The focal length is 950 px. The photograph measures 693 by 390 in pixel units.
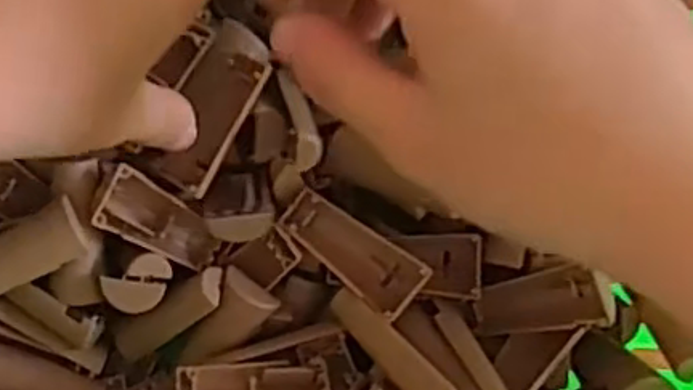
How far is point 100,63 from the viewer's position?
23.0cm

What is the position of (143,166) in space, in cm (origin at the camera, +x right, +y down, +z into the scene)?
(-6.8, -1.0, 31.4)

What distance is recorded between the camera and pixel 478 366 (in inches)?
12.46

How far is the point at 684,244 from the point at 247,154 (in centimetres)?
15.8

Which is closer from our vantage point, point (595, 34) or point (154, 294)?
point (595, 34)

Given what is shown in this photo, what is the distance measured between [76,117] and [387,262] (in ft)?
0.43

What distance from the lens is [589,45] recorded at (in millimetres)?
202

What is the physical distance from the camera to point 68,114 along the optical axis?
0.23 m

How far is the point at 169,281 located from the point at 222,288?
1.8 cm

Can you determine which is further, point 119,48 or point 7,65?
point 119,48

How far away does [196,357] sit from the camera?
12.68 inches

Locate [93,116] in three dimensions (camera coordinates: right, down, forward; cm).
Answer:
(-6.4, -2.0, 23.5)

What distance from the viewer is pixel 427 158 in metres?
0.22

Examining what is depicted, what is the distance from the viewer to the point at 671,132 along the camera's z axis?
0.20 meters

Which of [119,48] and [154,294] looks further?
[154,294]

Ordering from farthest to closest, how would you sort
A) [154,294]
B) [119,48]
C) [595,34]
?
1. [154,294]
2. [119,48]
3. [595,34]

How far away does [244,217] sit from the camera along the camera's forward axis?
31.1cm

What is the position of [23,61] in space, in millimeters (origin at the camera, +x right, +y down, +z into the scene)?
(-74, -31, 210)

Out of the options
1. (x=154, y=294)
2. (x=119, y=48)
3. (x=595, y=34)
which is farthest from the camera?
(x=154, y=294)

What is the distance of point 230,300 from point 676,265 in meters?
0.15

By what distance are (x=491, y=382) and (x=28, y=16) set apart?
0.19 meters

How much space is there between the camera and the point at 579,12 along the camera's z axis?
203 millimetres

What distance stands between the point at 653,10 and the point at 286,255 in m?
0.15
